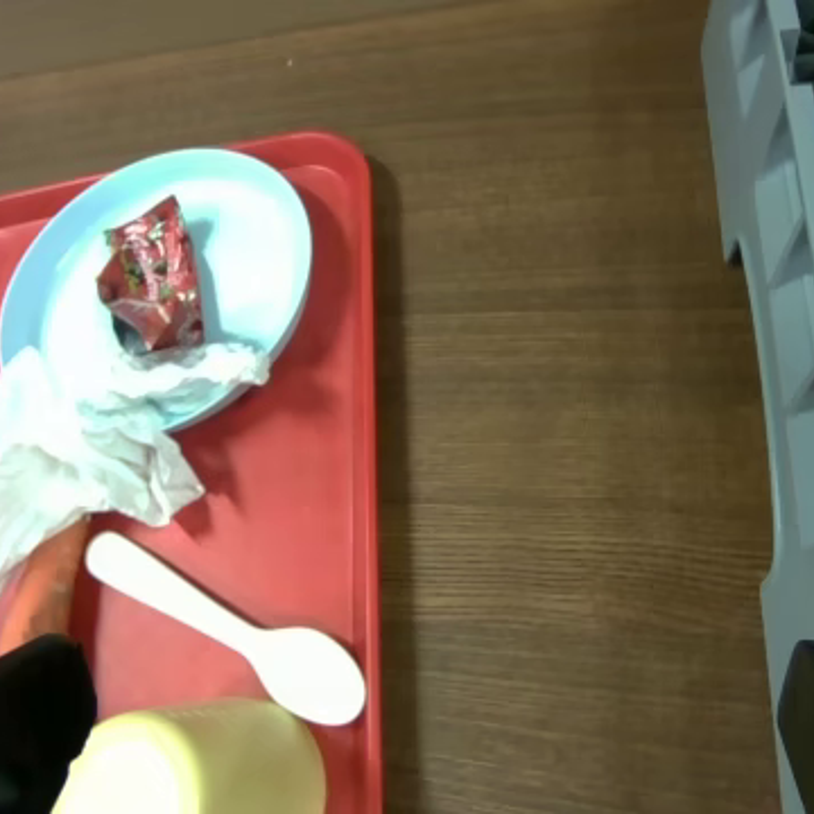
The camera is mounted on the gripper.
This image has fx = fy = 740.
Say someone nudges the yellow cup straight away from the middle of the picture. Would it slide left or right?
left

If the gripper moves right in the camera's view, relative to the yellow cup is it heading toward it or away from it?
away from it

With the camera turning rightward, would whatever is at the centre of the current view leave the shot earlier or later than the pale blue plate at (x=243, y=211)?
later

